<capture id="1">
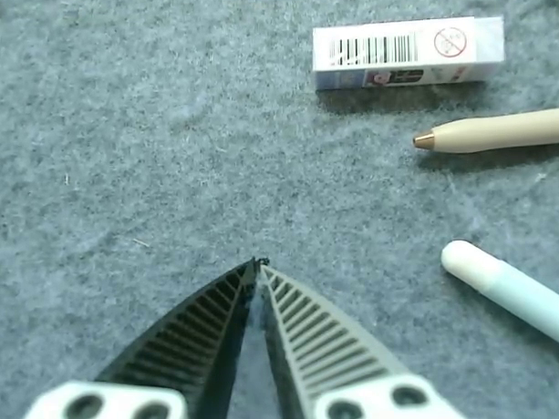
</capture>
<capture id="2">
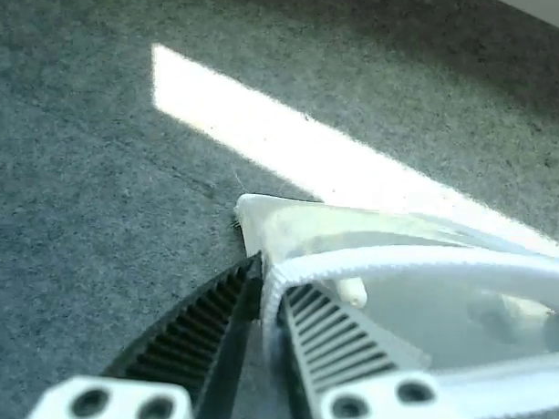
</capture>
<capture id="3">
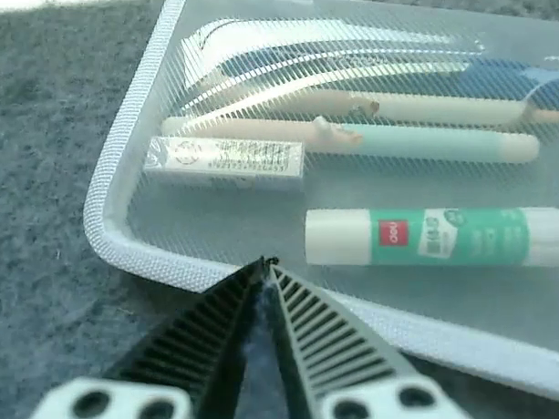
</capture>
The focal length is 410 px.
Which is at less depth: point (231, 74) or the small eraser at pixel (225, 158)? The small eraser at pixel (225, 158), I think.
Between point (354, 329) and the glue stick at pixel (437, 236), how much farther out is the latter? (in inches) Close to 1.6 inches.
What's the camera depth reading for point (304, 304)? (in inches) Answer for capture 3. It's roughly 4.3 inches from the lens.
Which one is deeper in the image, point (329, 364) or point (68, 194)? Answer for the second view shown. Point (68, 194), I'd say.
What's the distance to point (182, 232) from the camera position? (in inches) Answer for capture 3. Depth: 6.5 inches.
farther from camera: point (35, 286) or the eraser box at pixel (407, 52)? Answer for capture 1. Point (35, 286) is further away.
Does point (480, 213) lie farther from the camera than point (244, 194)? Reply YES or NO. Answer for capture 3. NO
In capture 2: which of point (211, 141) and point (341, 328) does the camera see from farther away Point (211, 141) is further.
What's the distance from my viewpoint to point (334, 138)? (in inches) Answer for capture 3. Roughly 6.4 inches from the viewpoint.
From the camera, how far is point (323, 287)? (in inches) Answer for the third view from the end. It's about 5.4 inches away.
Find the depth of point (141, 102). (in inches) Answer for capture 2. Roughly 13.0 inches from the viewpoint.
